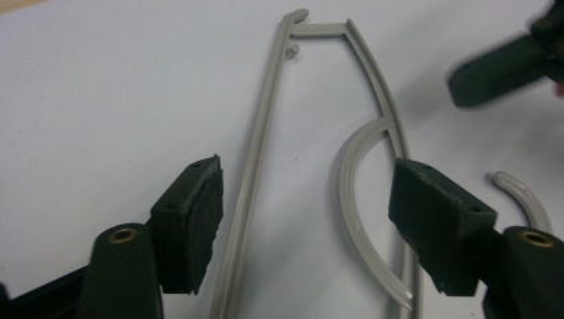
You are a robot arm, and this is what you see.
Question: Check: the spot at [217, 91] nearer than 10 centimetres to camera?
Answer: no

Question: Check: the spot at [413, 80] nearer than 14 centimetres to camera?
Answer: no

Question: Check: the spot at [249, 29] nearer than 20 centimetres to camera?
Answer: no

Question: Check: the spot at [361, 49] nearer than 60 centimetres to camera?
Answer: yes

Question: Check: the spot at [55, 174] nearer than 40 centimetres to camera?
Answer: yes

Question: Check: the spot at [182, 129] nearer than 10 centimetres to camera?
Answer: no

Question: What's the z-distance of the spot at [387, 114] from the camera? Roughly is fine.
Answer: It's roughly 22 centimetres from the lens.

